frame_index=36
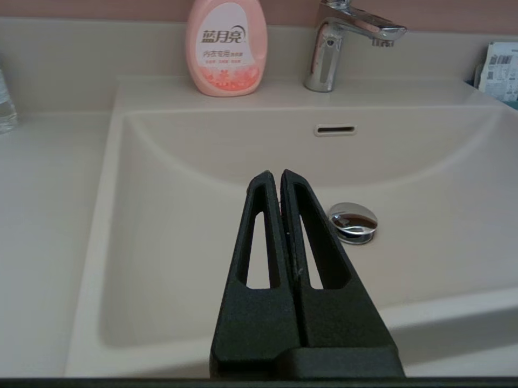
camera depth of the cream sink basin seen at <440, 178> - 55.6 centimetres
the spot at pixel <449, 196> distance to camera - 52.9 centimetres
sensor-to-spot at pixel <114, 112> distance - 41.9 centimetres
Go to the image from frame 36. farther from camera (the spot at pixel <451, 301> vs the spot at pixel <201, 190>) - the spot at pixel <201, 190>
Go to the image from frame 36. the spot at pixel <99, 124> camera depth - 49.6 centimetres
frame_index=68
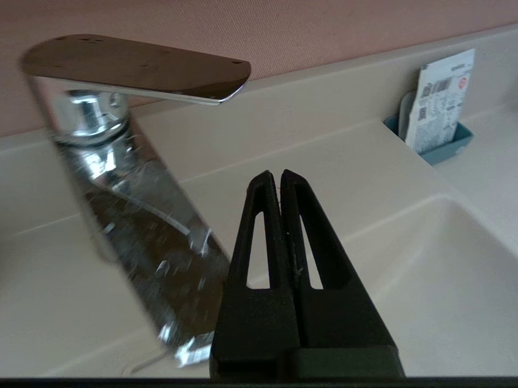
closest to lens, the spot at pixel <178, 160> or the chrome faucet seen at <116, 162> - the chrome faucet seen at <116, 162>
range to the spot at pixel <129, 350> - 21.9 centimetres
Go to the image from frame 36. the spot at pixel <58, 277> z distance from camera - 29.7 centimetres
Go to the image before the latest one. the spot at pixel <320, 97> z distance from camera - 51.9 centimetres
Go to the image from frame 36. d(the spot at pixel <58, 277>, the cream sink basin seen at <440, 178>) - 53.5 centimetres
